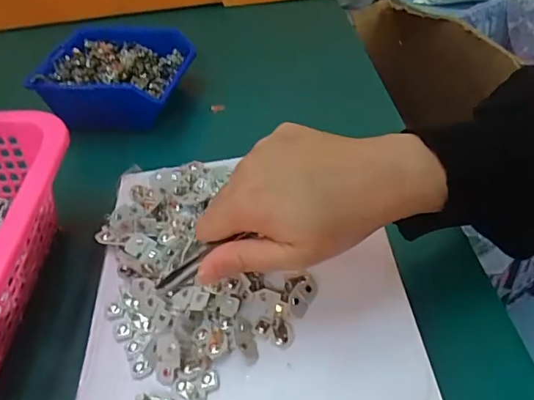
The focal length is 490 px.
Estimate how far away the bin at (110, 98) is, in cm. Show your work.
Endpoints: (26, 79), (182, 78)
True size ≈ 16.7 cm
Size in pixels = √((182 − 26)² + (79 − 78)²) = 156 px
Depth = focal length × true size ÷ size in pixels = 490 × 16.7 ÷ 156 = 52.5 cm
